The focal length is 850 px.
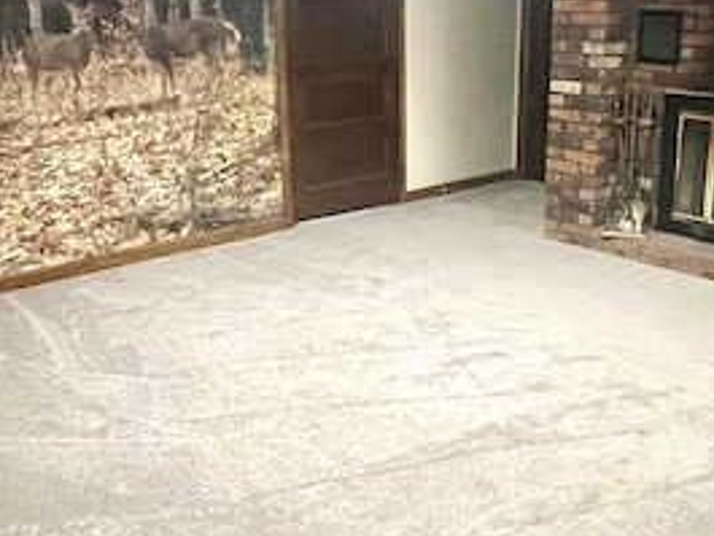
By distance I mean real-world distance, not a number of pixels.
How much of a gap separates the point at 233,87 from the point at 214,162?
1.42 ft

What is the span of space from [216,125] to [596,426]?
2.91 m

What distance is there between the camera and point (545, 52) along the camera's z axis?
6.31 metres

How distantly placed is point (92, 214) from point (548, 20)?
3.64m

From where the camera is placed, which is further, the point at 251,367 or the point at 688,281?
the point at 688,281

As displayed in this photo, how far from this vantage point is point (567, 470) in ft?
8.33

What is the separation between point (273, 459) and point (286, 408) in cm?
33

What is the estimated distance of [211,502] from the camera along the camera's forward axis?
250 cm

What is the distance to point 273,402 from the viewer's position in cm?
305

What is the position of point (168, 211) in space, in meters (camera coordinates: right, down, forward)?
(-0.98, -0.32, 4.77)

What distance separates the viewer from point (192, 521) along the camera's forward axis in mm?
2419

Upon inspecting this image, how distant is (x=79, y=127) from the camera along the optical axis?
438 centimetres

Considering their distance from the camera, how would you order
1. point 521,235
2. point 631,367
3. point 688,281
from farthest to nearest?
point 521,235
point 688,281
point 631,367

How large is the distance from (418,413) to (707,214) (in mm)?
2302

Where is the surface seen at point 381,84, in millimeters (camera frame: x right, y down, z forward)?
(181, -1199, 5535)

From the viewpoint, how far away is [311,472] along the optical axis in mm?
2616

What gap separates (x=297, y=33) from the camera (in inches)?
200

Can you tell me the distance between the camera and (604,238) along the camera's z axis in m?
4.66

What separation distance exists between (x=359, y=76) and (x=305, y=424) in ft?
10.1

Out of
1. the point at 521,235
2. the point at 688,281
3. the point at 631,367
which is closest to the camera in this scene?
the point at 631,367

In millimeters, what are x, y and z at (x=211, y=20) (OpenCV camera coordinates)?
(-756, -1341, 4682)

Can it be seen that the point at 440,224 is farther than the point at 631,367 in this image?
Yes
